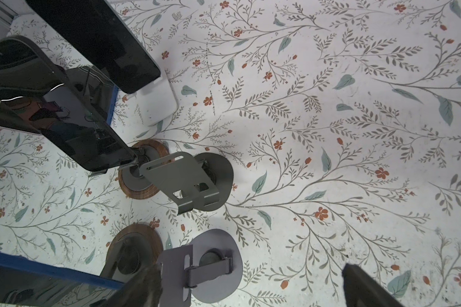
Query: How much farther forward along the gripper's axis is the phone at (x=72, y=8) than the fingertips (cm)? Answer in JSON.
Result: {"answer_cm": 22.7}
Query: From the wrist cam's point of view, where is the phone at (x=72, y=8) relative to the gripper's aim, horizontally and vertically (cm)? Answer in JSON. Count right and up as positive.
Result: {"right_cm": -20.8, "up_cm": 13.0}
